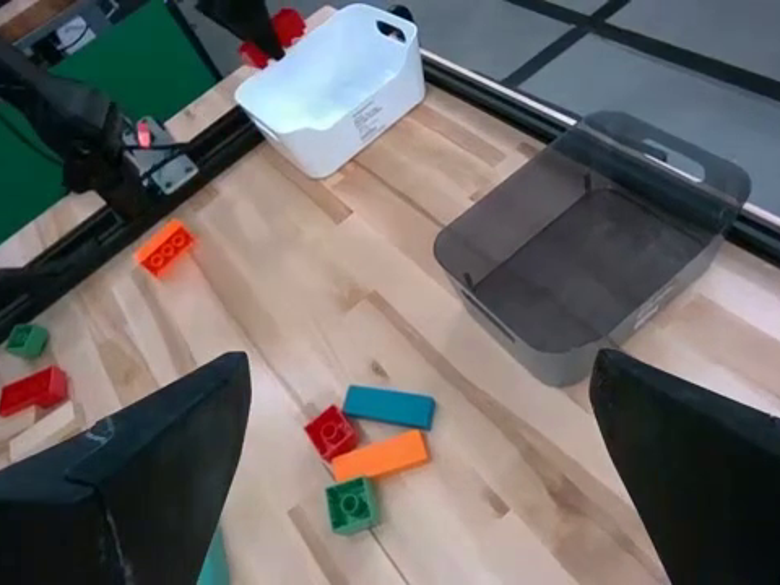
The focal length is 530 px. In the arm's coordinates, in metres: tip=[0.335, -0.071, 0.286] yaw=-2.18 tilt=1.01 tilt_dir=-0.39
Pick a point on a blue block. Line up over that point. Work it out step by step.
Blue block: at (394, 407)
Where the gripper would land: (550, 569)
Offset right in the image ≈ -0.100 m
Offset up in the image ≈ 0.118 m
Image right, in the arm's axes = (cos(yaw), sin(yaw)) = (cos(-2.18), sin(-2.18)) = (-0.572, -0.820)
Image up, in the arm's axes = (-sin(yaw), cos(yaw)) = (0.820, -0.572)
Move = offset right × image right + offset up × image up = -0.100 × (-0.572, -0.820) + 0.118 × (0.820, -0.572) = (0.154, 0.015) m
Target = tip + move = (0.335, -0.071) + (0.154, 0.015) = (0.489, -0.056) m
Distance to move = √(0.154² + 0.015²) = 0.155 m
Lined up before moving (within 0.02 m)? 0.155 ≥ 0.02, so no
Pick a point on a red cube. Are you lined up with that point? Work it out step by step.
Red cube: at (332, 433)
Where the gripper would land: (550, 569)
Offset right in the image ≈ -0.150 m
Offset up in the image ≈ 0.101 m
Image right, in the arm's axes = (cos(yaw), sin(yaw)) = (cos(-2.18), sin(-2.18)) = (-0.572, -0.820)
Image up, in the arm's axes = (-sin(yaw), cos(yaw)) = (0.820, -0.572)
Move = offset right × image right + offset up × image up = -0.150 × (-0.572, -0.820) + 0.101 × (0.820, -0.572) = (0.169, 0.065) m
Target = tip + move = (0.335, -0.071) + (0.169, 0.065) = (0.504, -0.006) m
Distance to move = √(0.169² + 0.065²) = 0.181 m
Lined up (within 0.02 m)? 0.181 ≥ 0.02, so no
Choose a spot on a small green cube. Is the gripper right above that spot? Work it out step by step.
Small green cube: at (350, 496)
Where the gripper would land: (550, 569)
Offset right in the image ≈ -0.132 m
Offset up in the image ≈ 0.051 m
Image right, in the arm's axes = (cos(yaw), sin(yaw)) = (cos(-2.18), sin(-2.18)) = (-0.572, -0.820)
Image up, in the arm's axes = (-sin(yaw), cos(yaw)) = (0.820, -0.572)
Move = offset right × image right + offset up × image up = -0.132 × (-0.572, -0.820) + 0.051 × (0.820, -0.572) = (0.117, 0.079) m
Target = tip + move = (0.335, -0.071) + (0.117, 0.079) = (0.452, 0.008) m
Distance to move = √(0.117² + 0.079²) = 0.141 m
Lined up (within 0.02 m)? 0.141 ≥ 0.02, so no
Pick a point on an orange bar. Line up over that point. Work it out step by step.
Orange bar: at (397, 454)
Where the gripper would land: (550, 569)
Offset right in the image ≈ -0.098 m
Offset up in the image ≈ 0.081 m
Image right, in the arm's axes = (cos(yaw), sin(yaw)) = (cos(-2.18), sin(-2.18)) = (-0.572, -0.820)
Image up, in the arm's axes = (-sin(yaw), cos(yaw)) = (0.820, -0.572)
Move = offset right × image right + offset up × image up = -0.098 × (-0.572, -0.820) + 0.081 × (0.820, -0.572) = (0.122, 0.034) m
Target = tip + move = (0.335, -0.071) + (0.122, 0.034) = (0.457, -0.037) m
Distance to move = √(0.122² + 0.034²) = 0.127 m
Lined up before moving (within 0.02 m)? 0.127 ≥ 0.02, so no
